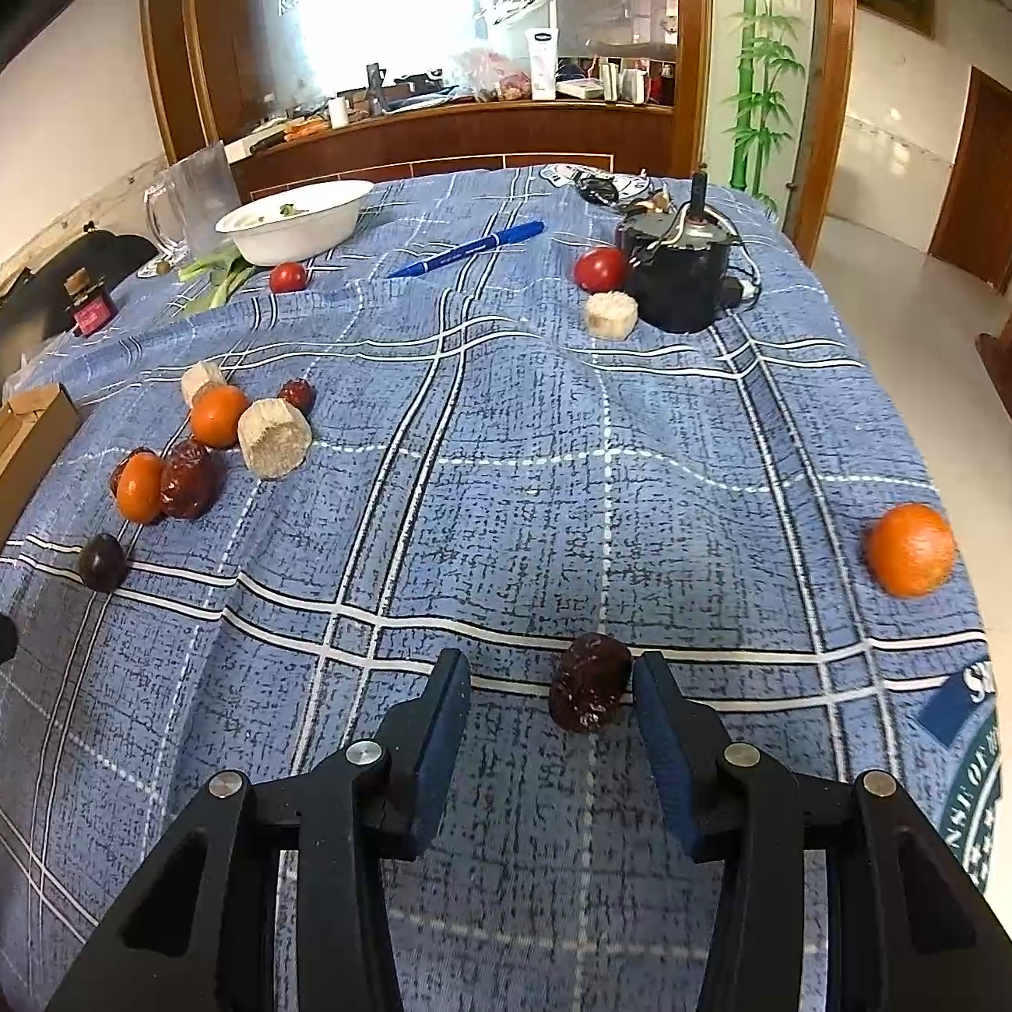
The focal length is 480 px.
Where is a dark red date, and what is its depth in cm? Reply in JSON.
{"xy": [591, 683], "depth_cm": 11.8}
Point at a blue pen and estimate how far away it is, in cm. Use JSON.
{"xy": [470, 247], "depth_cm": 30.1}
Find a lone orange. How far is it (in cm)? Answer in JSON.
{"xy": [910, 549], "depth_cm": 11.6}
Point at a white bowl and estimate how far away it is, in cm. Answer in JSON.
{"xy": [295, 223], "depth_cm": 28.2}
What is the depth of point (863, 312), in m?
1.810
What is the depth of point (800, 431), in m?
0.173
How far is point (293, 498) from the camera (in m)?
0.174
